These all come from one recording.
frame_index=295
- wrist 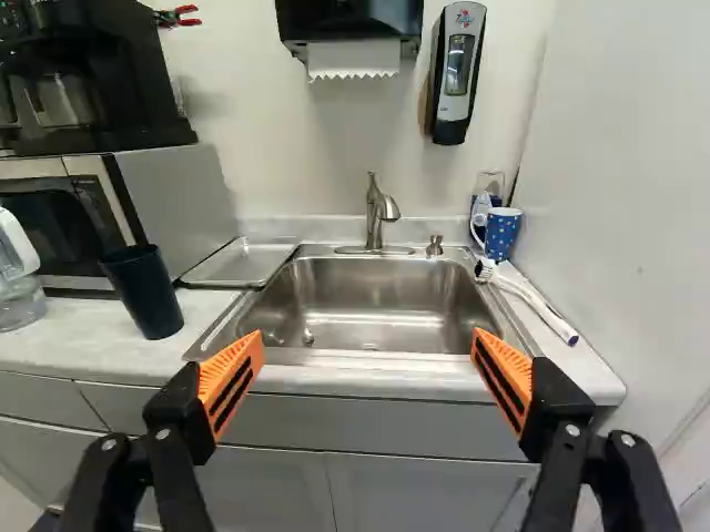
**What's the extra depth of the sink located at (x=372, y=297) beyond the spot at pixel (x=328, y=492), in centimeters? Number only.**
27.1

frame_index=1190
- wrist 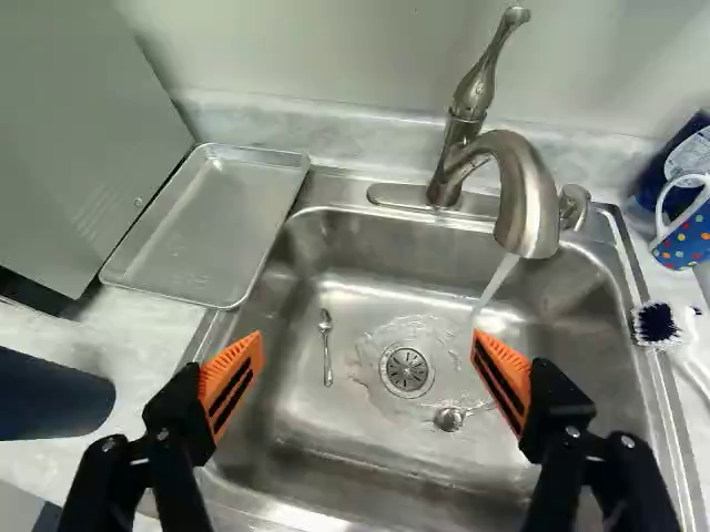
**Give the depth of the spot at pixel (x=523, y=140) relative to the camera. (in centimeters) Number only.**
23.3

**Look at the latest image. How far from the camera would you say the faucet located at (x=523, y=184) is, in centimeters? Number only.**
21.6

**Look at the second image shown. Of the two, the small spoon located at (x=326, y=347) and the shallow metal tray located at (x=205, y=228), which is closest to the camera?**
shallow metal tray

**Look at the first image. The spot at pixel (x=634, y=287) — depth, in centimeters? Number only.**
38.7

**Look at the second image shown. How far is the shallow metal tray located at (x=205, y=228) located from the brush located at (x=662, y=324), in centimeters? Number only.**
67.3

